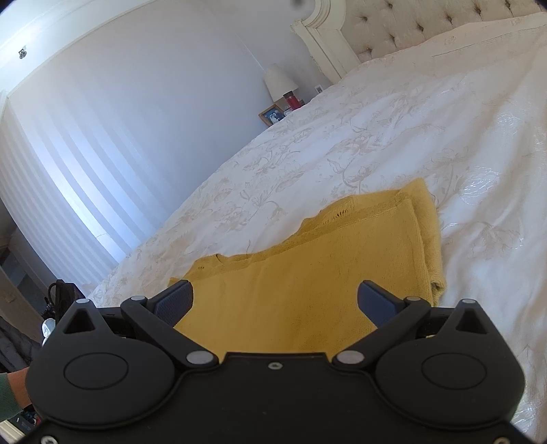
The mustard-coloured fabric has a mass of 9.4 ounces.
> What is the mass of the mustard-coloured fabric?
The mustard-coloured fabric has a mass of 9.4 ounces.
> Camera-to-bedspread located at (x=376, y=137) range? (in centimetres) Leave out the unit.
40.9
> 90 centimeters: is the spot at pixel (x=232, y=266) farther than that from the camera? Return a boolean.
false
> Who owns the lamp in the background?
The photo cannot show that.
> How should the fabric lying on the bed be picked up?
Pinch an edge and lift gently.
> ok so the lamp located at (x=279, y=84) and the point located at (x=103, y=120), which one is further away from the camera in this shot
lamp
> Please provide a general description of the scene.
The photo shows a bed with a white, textured cover, on which a mustard-coloured piece of fabric has been laid. Pale draped curtains and a tufted headboard appear in the background. Black gripper parts are visible along the lower edge.
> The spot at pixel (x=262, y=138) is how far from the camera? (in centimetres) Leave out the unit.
91.9
